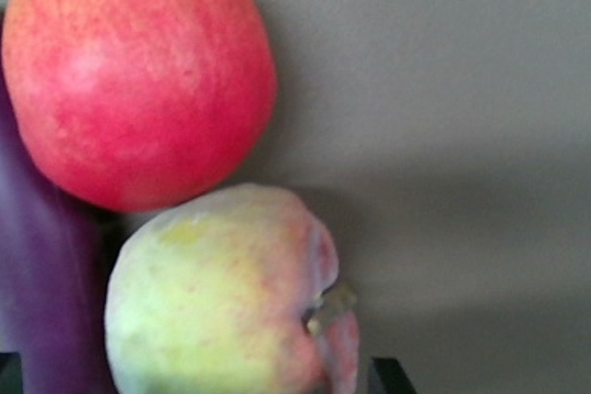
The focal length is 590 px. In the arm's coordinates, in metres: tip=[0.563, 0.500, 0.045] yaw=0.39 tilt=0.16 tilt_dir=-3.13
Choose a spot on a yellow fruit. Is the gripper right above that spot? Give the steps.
Yellow fruit: at (228, 326)
Where the gripper would land: (200, 368)
Gap right in the picture ≈ 0.011 m
Gap up in the picture ≈ 0.018 m
Picture right, in the arm's axes = (cos(yaw), sin(yaw)) = (cos(0.39), sin(0.39)) = (0.925, 0.380)
Picture up, in the arm's axes = (-sin(yaw), cos(yaw)) = (-0.380, 0.925)
Move = gap right * picture right + gap up * picture up = 0.011 * (0.925, 0.380) + 0.018 * (-0.380, 0.925) = (0.003, 0.021) m
New position = tip + move = (0.563, 0.500) + (0.003, 0.021) = (0.566, 0.521) m
Length of the move = sqrt(0.003^2 + 0.021^2) = 0.021 m
Lined up (within 0.02 m)? 0.021 >= 0.02, so no
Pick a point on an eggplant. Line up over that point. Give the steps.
Eggplant: at (31, 261)
Where the gripper would land: (200, 368)
Gap right in the picture ≈ -0.052 m
Gap up in the picture ≈ 0.028 m
Picture right, in the arm's axes = (cos(yaw), sin(yaw)) = (cos(0.39), sin(0.39)) = (0.925, 0.380)
Picture up, in the arm's axes = (-sin(yaw), cos(yaw)) = (-0.380, 0.925)
Move = gap right * picture right + gap up * picture up = -0.052 * (0.925, 0.380) + 0.028 * (-0.380, 0.925) = (-0.059, 0.006) m
New position = tip + move = (0.563, 0.500) + (-0.059, 0.006) = (0.504, 0.506) m
Length of the move = sqrt((-0.059)^2 + 0.006^2) = 0.059 m
Already lined up (within 0.02 m)? 0.059 >= 0.02, so no
